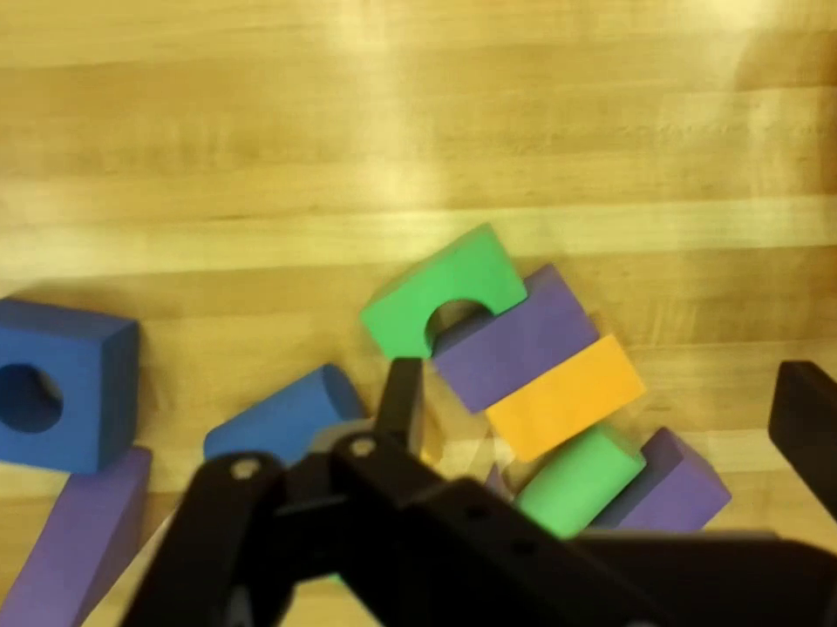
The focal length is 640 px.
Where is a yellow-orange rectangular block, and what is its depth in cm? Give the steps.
Location: (592, 384)
Edges: (505, 438), (630, 361)
Size in pixels = sqrt((630 - 505)**2 + (438 - 361)**2) = 147 px
Actual size ~ 7.3 cm
Distance = focal length * actual size / size in pixels = 640 * 7.3 / 147 = 31.8 cm
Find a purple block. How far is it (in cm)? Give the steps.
Location: (495, 351)
Edges: (449, 383), (576, 299)
Size in pixels = sqrt((576 - 449)**2 + (383 - 299)**2) = 152 px
Actual size ~ 7.5 cm
Distance = focal length * actual size / size in pixels = 640 * 7.5 / 152 = 31.6 cm
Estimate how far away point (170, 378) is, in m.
0.362
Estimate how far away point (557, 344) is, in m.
0.309
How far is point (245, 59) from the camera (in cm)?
31.5
